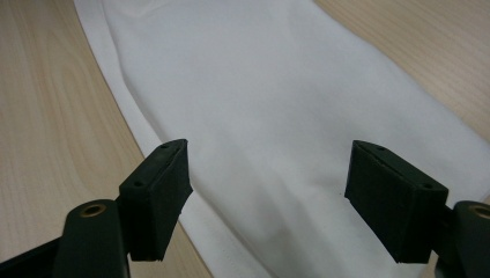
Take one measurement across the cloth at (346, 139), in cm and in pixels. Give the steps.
True size ≈ 23.9 cm
Endpoints: (135, 139), (483, 139)
Size in pixels = 483 - 135 = 348 px
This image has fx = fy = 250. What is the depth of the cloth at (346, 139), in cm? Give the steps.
Distance from the camera = focal length · true size / size in pixels = 250 · 23.9 / 348 = 17.2 cm
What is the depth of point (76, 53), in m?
0.204
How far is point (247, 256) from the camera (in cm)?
13.6
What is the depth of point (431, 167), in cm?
16.2
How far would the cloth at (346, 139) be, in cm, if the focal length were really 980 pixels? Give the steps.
Distance from the camera = focal length · true size / size in pixels = 980 · 23.9 / 348 = 67.3 cm
